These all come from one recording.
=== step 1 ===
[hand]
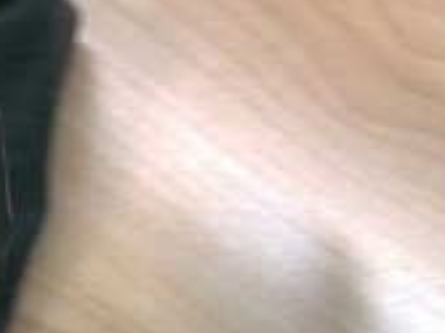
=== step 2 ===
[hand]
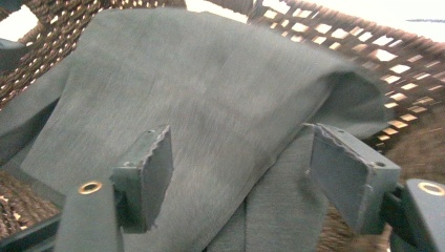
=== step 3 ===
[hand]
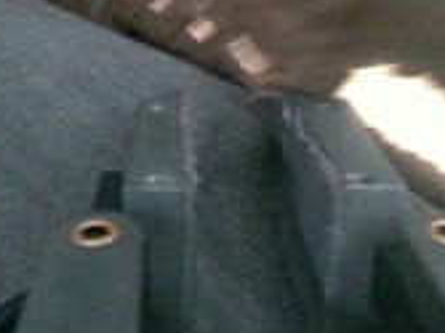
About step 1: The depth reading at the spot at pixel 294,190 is 14.6 cm.
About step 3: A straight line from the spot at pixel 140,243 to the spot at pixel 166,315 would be 1.6 cm long.
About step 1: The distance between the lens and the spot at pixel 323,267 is 14.1 cm.
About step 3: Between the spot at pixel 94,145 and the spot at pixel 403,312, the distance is 8.9 cm.
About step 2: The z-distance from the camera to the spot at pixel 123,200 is 6.6 cm.
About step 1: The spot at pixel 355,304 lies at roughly 13.9 cm from the camera.
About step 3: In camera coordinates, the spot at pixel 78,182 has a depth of 13.3 cm.
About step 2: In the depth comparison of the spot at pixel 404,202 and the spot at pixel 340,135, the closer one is the spot at pixel 404,202.
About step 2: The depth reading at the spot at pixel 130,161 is 7.2 cm.
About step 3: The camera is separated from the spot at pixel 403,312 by 6.9 cm.
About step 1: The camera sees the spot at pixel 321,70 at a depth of 15.7 cm.
